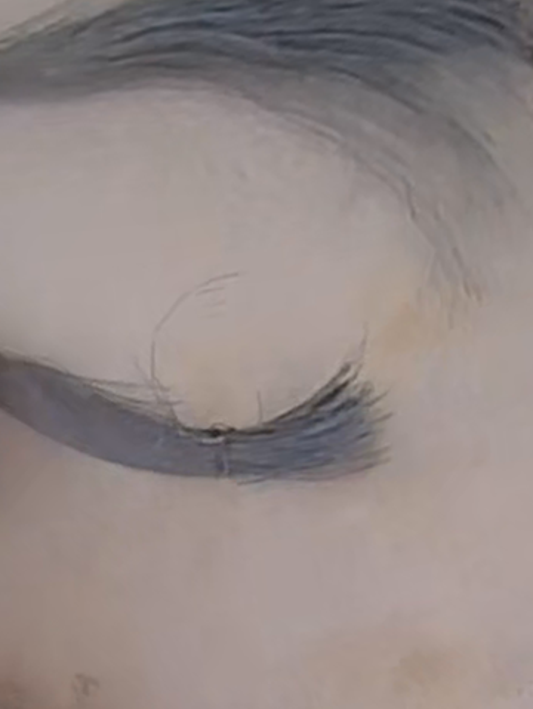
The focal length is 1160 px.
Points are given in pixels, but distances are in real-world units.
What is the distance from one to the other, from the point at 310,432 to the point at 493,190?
0.192 metres

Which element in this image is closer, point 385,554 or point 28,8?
point 385,554

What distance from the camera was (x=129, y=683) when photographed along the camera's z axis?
0.553 metres

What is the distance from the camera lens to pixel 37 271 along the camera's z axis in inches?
26.22

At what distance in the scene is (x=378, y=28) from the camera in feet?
2.261

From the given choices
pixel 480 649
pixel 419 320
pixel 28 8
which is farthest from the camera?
pixel 28 8

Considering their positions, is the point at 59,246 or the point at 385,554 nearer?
the point at 385,554

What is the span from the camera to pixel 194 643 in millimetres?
567

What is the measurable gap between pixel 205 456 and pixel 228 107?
243 millimetres

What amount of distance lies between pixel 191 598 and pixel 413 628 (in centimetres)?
11.2

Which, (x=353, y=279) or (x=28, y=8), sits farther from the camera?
(x=28, y=8)

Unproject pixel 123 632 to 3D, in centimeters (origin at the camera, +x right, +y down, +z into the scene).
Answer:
(-7.1, 13.9, 56.7)

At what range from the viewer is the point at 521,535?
0.606 meters

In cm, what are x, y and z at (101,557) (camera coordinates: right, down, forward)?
(-8.5, 10.4, 58.7)

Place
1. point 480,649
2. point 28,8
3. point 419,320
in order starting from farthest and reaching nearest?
point 28,8, point 419,320, point 480,649

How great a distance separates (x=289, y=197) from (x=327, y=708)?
0.981 feet

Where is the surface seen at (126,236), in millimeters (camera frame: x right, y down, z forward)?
(-82, -68, 684)

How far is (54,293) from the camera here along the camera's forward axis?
65.6cm

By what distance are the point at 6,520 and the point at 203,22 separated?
0.314 meters

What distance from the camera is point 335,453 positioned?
585mm

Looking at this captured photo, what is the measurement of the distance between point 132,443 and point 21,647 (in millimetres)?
117

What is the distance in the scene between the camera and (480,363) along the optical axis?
2.132 feet

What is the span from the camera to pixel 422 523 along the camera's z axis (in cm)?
60.5
